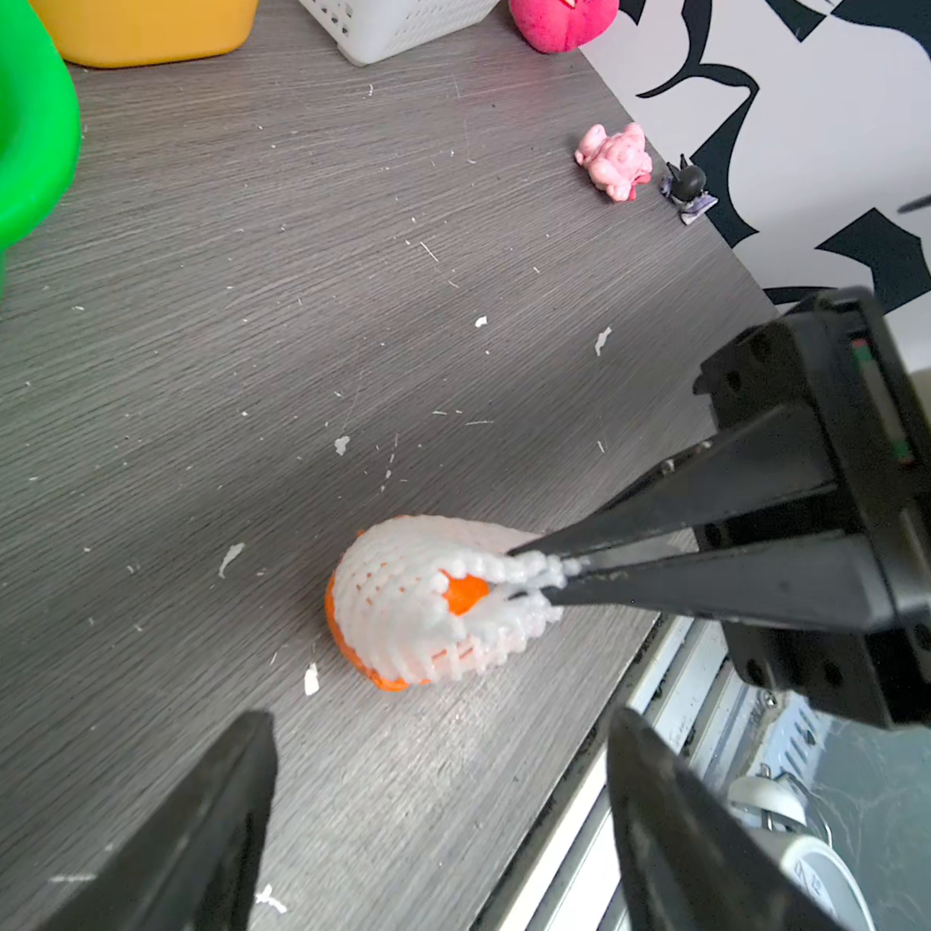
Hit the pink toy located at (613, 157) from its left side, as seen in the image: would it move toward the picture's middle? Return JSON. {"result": "no"}
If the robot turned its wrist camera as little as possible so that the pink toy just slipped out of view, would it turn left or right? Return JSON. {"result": "left"}
